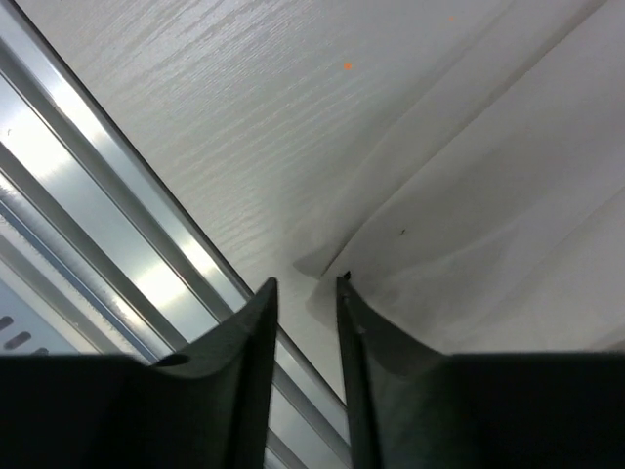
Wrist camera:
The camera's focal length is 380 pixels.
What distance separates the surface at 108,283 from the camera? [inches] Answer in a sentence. The surface at 108,283 sits 7 in from the camera.
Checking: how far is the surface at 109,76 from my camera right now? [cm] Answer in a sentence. In this image, the depth of the surface at 109,76 is roughly 14 cm.
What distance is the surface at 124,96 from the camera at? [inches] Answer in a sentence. The depth of the surface at 124,96 is 5 in.
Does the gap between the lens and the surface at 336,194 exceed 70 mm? yes
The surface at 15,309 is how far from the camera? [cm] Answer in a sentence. The depth of the surface at 15,309 is 18 cm.
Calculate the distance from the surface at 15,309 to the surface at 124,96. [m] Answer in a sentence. The vector from the surface at 15,309 to the surface at 124,96 has a length of 0.12 m.
